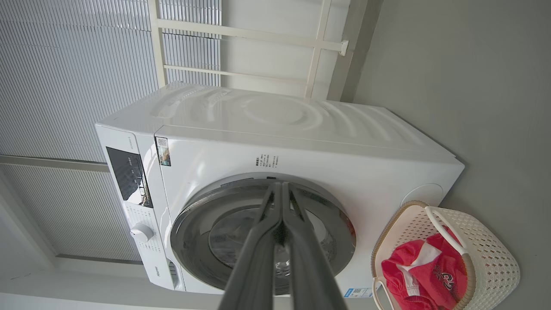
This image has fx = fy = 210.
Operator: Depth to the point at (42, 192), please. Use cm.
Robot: around 150.8 centimetres
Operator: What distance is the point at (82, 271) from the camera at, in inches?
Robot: around 72.2 inches
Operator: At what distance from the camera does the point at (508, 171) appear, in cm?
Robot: around 36.8 centimetres
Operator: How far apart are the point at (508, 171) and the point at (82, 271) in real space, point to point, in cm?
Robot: around 282.5 centimetres
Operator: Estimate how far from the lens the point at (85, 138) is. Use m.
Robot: around 1.326 metres
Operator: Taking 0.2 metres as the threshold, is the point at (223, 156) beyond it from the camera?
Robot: yes
